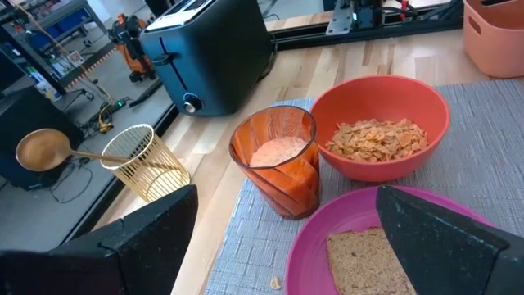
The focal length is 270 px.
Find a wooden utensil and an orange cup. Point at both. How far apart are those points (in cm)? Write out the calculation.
Wooden utensil: pixel (44, 150), depth ≈ 29.0 cm
Orange cup: pixel (286, 181), depth ≈ 25.5 cm
Offset across the image ≈ 26.6 cm
Depth offset = 29.0 − 25.5 = 3.5 cm
Straight-line distance = √(offset across the image² + depth offset²) = √(26.6² + 3.5²) = 26.8 cm
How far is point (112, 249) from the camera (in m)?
0.058
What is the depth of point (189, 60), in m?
0.414
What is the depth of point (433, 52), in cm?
45.4
